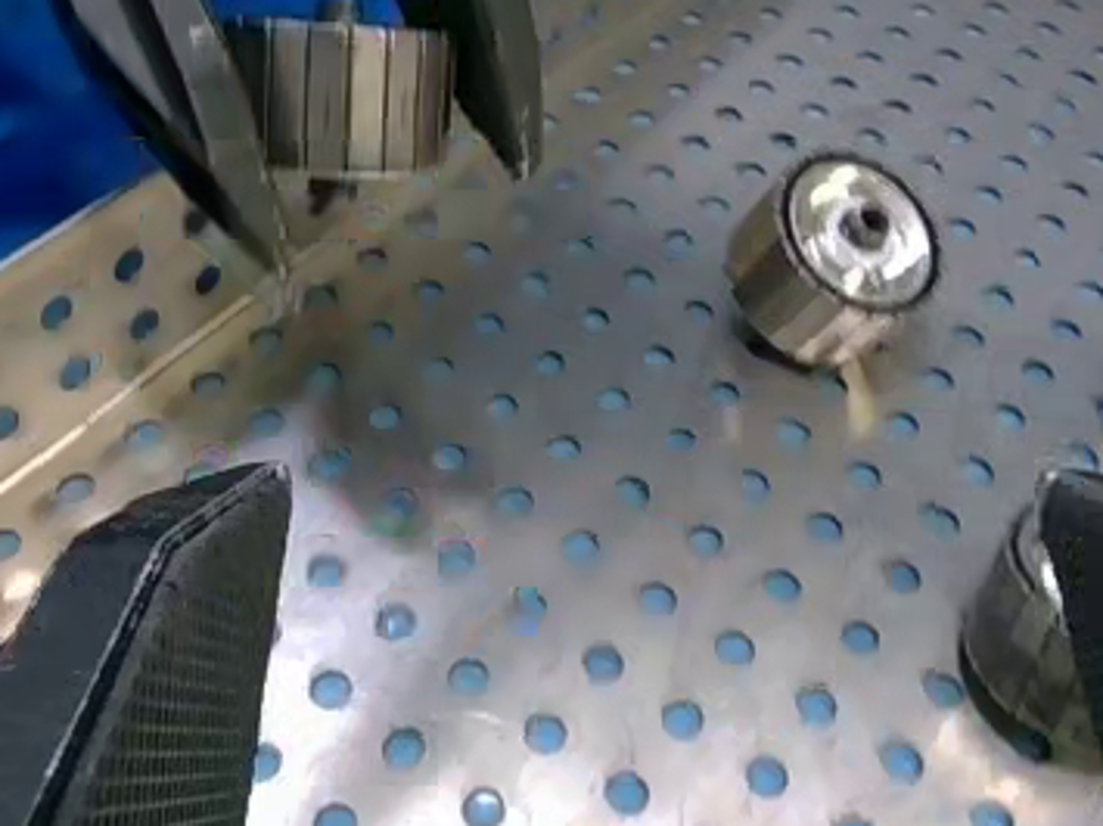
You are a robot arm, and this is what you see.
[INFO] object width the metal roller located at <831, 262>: 0.041 m
